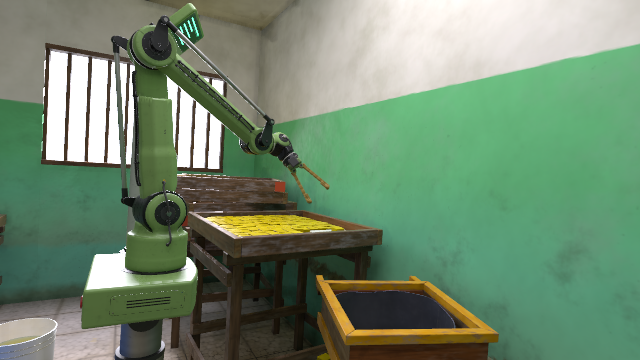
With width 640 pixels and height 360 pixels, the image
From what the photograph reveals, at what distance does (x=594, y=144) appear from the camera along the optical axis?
3.491 feet

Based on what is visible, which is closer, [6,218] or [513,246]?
[513,246]

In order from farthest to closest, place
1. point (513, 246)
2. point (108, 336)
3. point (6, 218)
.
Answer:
point (6, 218) → point (108, 336) → point (513, 246)

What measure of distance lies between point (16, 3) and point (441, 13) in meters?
3.25

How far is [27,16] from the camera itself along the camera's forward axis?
280.7cm

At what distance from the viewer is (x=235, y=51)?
3637 millimetres

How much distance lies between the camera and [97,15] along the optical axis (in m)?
3.04

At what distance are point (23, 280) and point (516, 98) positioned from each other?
3.73 meters

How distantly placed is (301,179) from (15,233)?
2.37 metres

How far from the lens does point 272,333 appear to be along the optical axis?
260.6cm

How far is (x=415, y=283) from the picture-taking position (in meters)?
1.43

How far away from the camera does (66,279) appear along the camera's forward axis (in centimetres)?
302.9

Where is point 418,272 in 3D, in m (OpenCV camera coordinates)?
(0.470, 0.442, 1.667)

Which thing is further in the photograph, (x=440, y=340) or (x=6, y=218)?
(x=6, y=218)

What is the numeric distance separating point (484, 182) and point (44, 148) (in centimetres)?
334.5

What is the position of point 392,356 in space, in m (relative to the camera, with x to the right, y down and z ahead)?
(0.204, 0.497, 0.982)

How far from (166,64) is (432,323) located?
1.28 m

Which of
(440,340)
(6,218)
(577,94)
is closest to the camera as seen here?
(440,340)

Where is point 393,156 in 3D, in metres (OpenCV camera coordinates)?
(0.390, -0.125, 1.852)

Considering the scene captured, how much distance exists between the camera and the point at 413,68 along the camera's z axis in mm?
1747

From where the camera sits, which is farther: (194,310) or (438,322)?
(194,310)

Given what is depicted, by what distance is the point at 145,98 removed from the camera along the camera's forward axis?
3.402 ft

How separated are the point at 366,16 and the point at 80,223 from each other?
114.28 inches
